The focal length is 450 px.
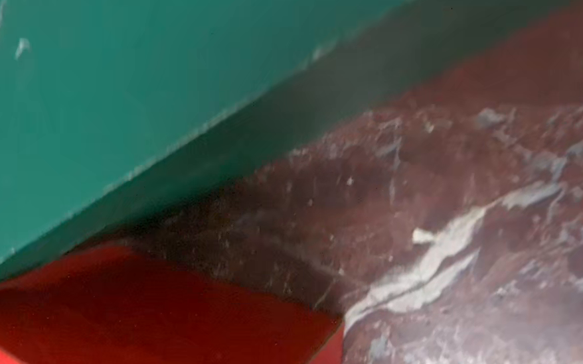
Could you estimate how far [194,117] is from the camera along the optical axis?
0.371ft

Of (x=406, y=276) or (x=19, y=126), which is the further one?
(x=406, y=276)

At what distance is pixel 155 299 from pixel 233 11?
162 mm

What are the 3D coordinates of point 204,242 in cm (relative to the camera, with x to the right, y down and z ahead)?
(-5.3, 3.3, 26.4)

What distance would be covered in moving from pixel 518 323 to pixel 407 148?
0.259 feet

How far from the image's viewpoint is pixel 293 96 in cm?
11.9

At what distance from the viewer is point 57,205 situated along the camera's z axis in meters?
0.140

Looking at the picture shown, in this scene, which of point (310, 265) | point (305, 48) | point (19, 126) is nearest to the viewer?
point (305, 48)

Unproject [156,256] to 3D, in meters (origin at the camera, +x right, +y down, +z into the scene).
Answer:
(-0.087, 0.044, 0.281)

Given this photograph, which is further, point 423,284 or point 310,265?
point 310,265

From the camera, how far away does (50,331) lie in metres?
0.181

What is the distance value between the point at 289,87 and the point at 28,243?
109 millimetres

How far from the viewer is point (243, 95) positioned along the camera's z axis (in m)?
0.106

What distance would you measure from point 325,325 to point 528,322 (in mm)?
83

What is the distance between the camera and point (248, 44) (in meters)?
0.104

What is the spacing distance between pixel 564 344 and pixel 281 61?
6.47 inches

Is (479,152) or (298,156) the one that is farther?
(298,156)

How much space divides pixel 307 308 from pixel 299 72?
0.159 m

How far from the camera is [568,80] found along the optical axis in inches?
7.14

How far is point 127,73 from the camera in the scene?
121 millimetres

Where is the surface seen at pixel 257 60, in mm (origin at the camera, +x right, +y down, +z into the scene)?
(-8, -27, 103)

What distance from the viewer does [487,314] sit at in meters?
0.204

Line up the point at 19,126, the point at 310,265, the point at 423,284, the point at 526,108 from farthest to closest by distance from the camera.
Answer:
the point at 310,265 > the point at 423,284 > the point at 526,108 > the point at 19,126
